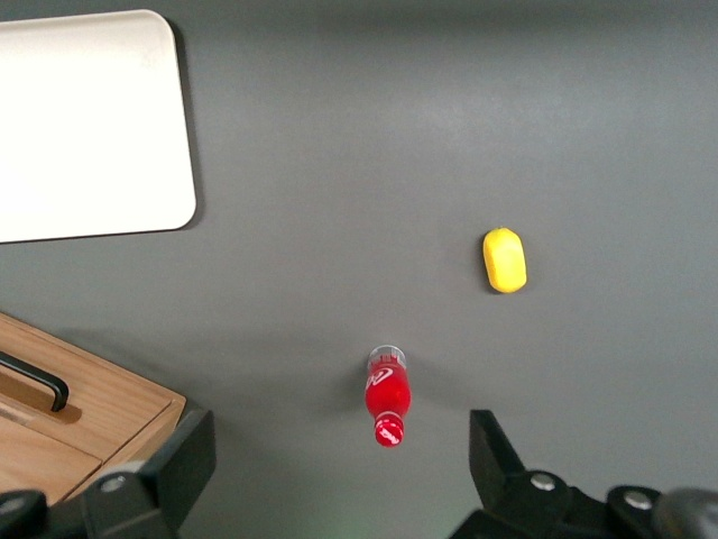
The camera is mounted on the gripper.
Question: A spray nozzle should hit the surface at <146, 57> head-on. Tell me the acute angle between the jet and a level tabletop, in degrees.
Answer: 89

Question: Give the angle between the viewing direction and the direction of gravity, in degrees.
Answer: 9

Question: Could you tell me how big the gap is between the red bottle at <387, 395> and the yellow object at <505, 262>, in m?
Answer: 0.145

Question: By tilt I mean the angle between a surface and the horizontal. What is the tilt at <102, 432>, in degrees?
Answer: 89

